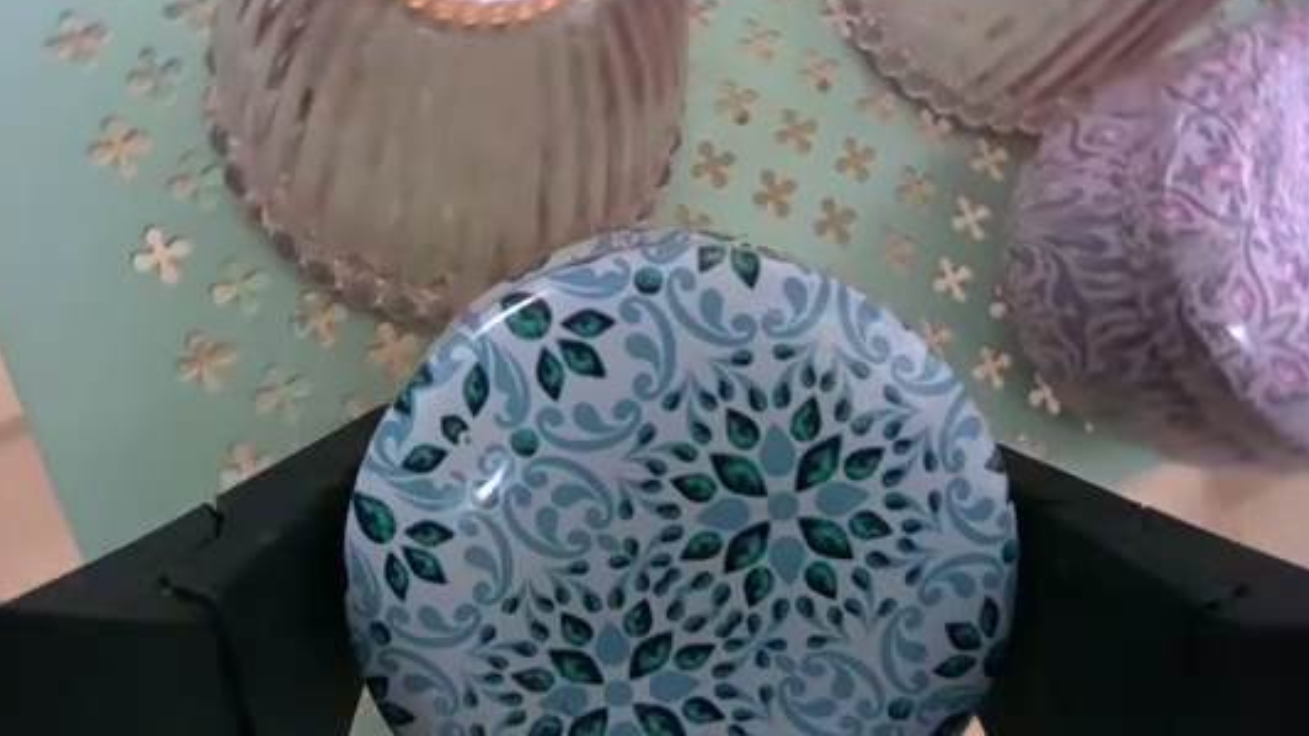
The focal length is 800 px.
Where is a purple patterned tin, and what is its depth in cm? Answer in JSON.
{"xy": [1209, 272], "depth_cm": 9.3}
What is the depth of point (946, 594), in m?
0.076
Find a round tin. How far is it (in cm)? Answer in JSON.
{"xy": [682, 515], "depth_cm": 7.3}
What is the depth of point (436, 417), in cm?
7.3
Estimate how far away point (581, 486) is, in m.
0.072
